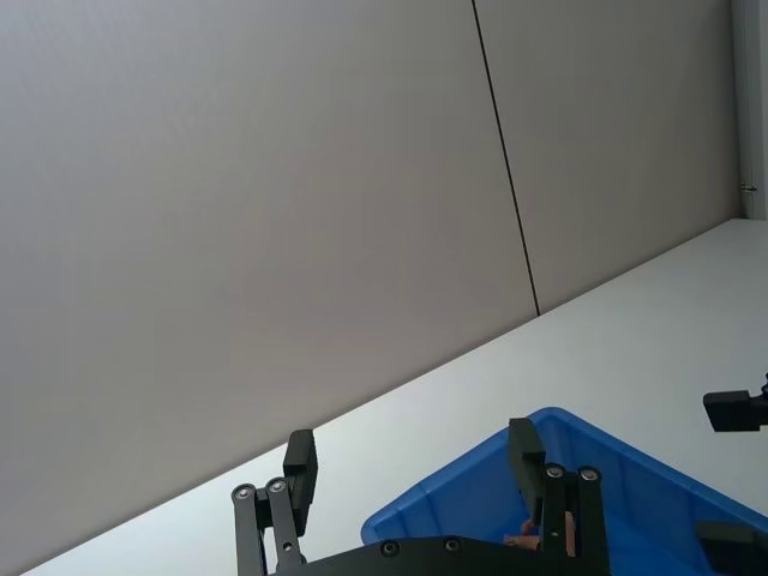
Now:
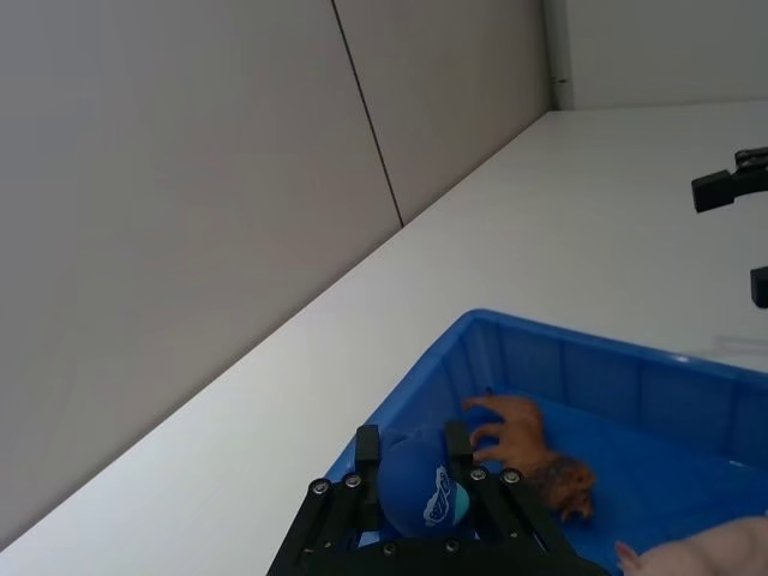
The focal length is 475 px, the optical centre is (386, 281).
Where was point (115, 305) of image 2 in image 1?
[278, 338]
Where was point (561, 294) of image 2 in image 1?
[670, 415]
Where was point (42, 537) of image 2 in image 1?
[193, 497]
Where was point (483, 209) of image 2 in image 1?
[621, 312]
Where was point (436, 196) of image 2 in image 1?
[579, 291]
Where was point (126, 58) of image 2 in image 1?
[322, 160]
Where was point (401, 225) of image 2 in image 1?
[537, 313]
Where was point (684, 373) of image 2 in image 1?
[735, 522]
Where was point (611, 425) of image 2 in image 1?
[670, 560]
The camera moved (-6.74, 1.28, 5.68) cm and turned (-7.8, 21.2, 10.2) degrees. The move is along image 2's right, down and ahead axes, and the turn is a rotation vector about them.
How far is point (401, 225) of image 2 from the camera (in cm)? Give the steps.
Same point in image 1: (537, 313)
Lens distortion: small
Without the rotation = (537, 313) rotated by (7.8, -21.2, -10.2) degrees = (355, 237)
Shift in x = 355 − 401 = -46 px
Pixels from centre = 355 − 386 = -31 px
Depth = (focal length × move right − pixels from centre × move ahead) ÷ shift = (475 × (-6.74) − (-31) × 5.68) ÷ (-46) = (-3201.5 − (-176.08)) ÷ (-46) = -3025.42 ÷ (-46) = 65.8 cm
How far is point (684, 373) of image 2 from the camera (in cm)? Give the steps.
Same point in image 1: (735, 522)
Lens distortion: small
Without the rotation = (735, 522) rotated by (7.8, -21.2, -10.2) degrees = (528, 375)
Shift in x = 528 − 684 = -156 px
Pixels from centre = 528 − 386 = 142 px
Depth = (focal length × move right − pixels from centre × move ahead) ÷ shift = (475 × (-6.74) − 142 × 5.68) ÷ (-156) = (-3201.5 − 806.56) ÷ (-156) = -4008.06 ÷ (-156) = 25.7 cm
